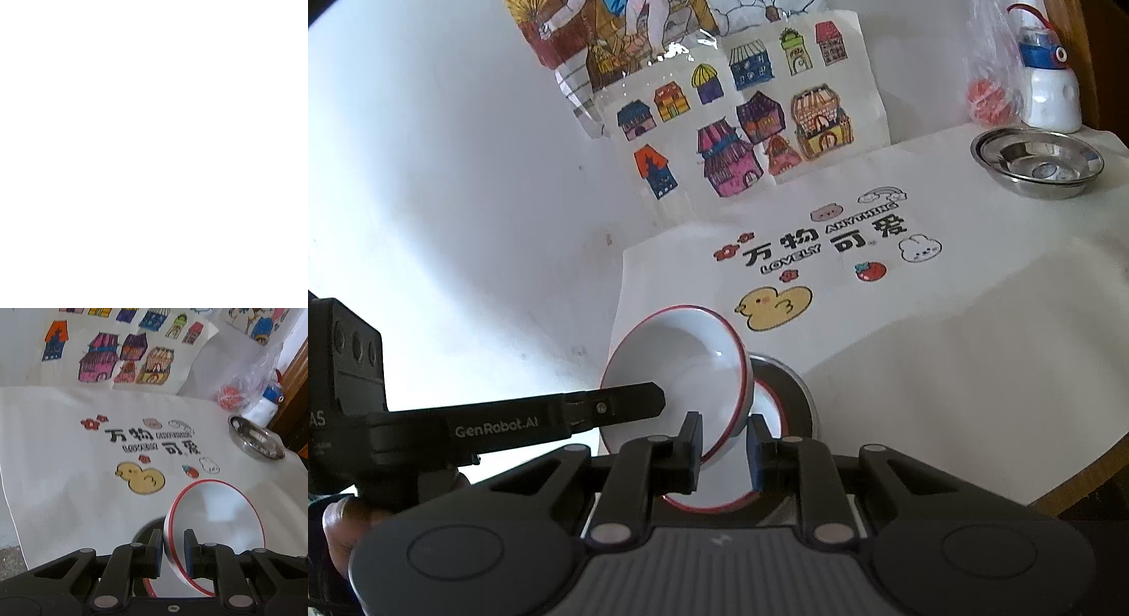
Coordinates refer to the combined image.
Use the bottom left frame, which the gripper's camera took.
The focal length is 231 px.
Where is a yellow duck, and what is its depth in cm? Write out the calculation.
Position in the image: (140, 479)
Endpoints: (115, 472), (163, 486)
Apparent size = √((163 - 115)² + (486 - 472)²) = 50 px
Physical size ≈ 7.0 cm
Depth = focal length · physical size / apparent size = 231 · 7.0 / 50 = 32.3 cm
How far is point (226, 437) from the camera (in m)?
0.533
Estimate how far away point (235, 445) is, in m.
0.522
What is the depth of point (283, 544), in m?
0.349
